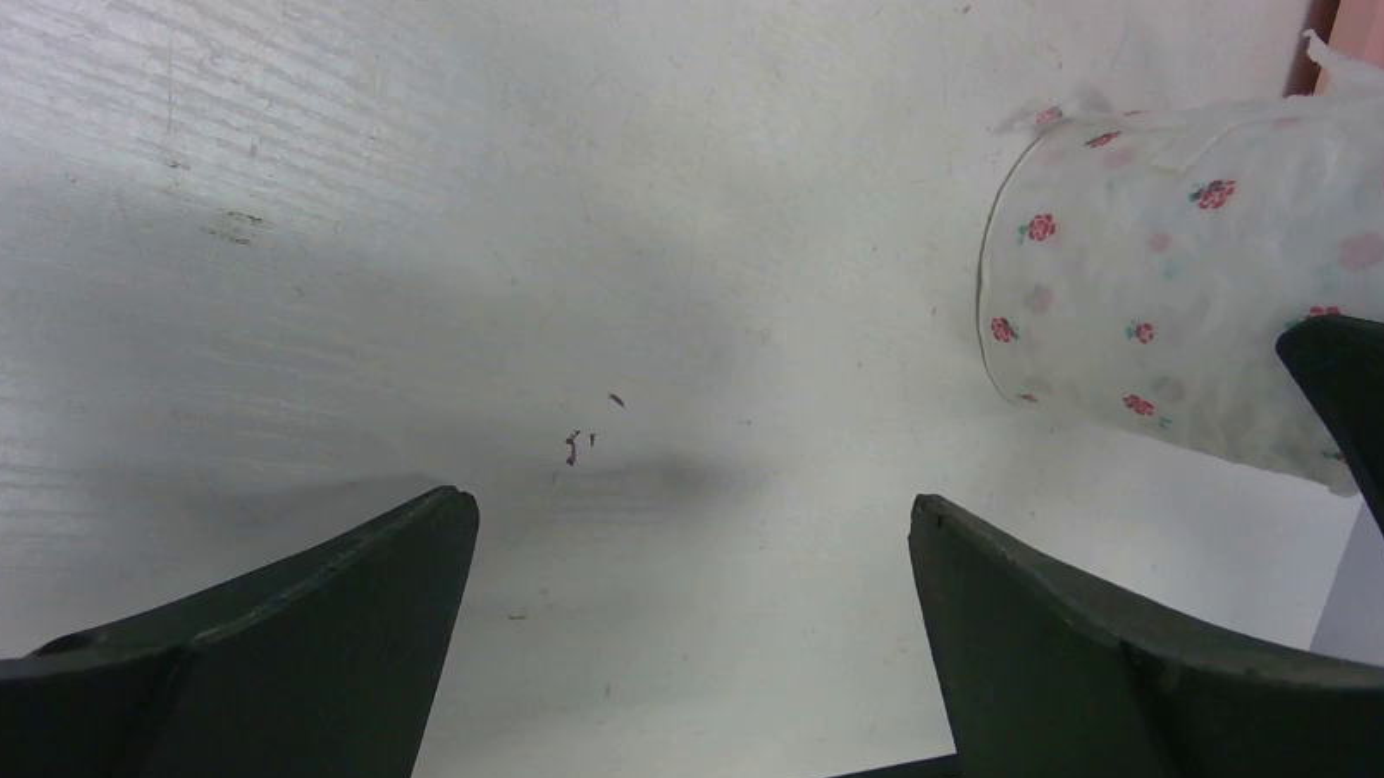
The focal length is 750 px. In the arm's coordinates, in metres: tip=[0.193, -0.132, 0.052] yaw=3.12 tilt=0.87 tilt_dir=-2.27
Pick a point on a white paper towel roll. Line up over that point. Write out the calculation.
White paper towel roll: pixel (1207, 224)
Going straight down, the gripper lands at: (584, 452)
Offset right in the image ≈ 0.152 m
Offset up in the image ≈ 0.057 m
Image right, in the arm's axes = (cos(yaw), sin(yaw)) = (cos(3.12), sin(3.12)) = (-1.000, 0.022)
Image up, in the arm's axes = (-sin(yaw), cos(yaw)) = (-0.022, -1.000)
Move = offset right × image right + offset up × image up = 0.152 × (-1.000, 0.022) + 0.057 × (-0.022, -1.000) = (-0.153, -0.054) m
Target = tip + move = (0.193, -0.132) + (-0.153, -0.054) = (0.040, -0.186) m
Length of the move = √((-0.153)² + (-0.054)²) = 0.162 m
Lined up already (within 0.02 m)? 0.162 ≥ 0.02, so no
